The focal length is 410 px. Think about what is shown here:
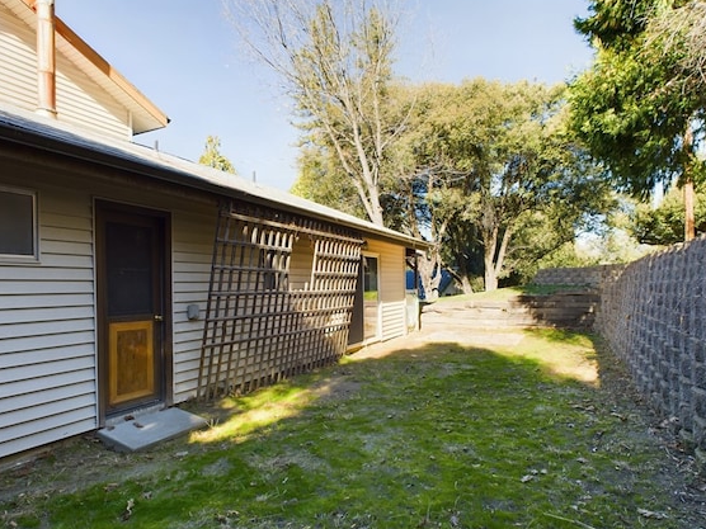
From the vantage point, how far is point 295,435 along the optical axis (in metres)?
3.90

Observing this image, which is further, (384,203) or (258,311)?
(384,203)

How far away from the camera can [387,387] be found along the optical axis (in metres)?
5.73

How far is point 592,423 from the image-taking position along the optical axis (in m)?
4.15

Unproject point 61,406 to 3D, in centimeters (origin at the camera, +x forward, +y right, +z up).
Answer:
(358, -265, -129)

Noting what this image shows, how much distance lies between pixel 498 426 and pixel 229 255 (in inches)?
147

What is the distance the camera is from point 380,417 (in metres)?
4.43

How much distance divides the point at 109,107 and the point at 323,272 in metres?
5.30

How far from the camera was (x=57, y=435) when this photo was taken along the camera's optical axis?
3529 mm

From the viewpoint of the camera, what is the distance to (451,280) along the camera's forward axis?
2657 cm

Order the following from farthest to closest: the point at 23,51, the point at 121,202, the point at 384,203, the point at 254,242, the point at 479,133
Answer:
the point at 384,203, the point at 479,133, the point at 23,51, the point at 254,242, the point at 121,202

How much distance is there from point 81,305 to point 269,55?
1201 centimetres

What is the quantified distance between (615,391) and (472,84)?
1428cm

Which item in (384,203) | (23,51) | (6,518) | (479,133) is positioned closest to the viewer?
(6,518)

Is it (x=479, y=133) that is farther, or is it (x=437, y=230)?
(x=437, y=230)

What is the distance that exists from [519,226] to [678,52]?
12.7 metres

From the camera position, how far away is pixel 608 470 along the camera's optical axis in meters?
3.13

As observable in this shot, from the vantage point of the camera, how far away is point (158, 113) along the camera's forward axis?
8.53 m

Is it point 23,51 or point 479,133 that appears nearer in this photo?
point 23,51

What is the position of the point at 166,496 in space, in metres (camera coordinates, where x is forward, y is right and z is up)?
(2.74, -1.29, -1.62)

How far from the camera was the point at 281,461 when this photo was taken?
3328 millimetres

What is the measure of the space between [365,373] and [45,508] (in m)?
4.55

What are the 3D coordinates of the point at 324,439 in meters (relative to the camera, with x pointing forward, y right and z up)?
(3.80, -0.27, -1.66)
